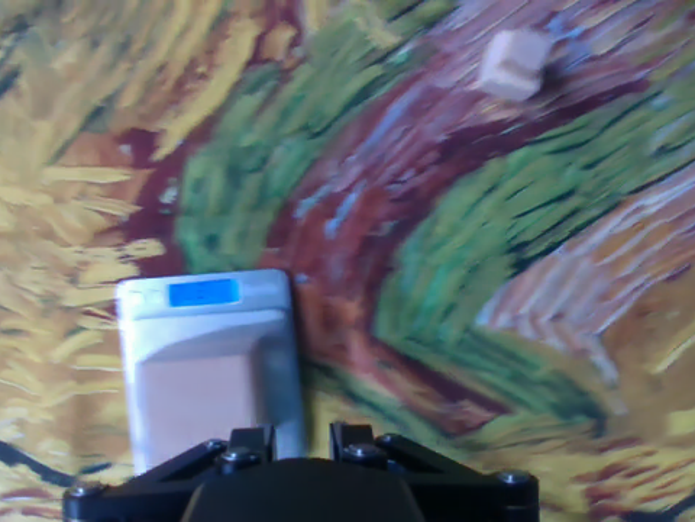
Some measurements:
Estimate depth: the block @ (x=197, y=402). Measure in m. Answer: About 0.334 metres.
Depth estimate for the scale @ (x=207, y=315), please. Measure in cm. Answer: About 39.6 centimetres.
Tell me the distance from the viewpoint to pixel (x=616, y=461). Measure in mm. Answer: About 414 millimetres.
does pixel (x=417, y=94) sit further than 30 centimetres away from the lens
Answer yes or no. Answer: Yes.
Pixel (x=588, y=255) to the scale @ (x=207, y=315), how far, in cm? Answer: About 23.6 centimetres.
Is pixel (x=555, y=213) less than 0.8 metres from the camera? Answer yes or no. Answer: Yes.
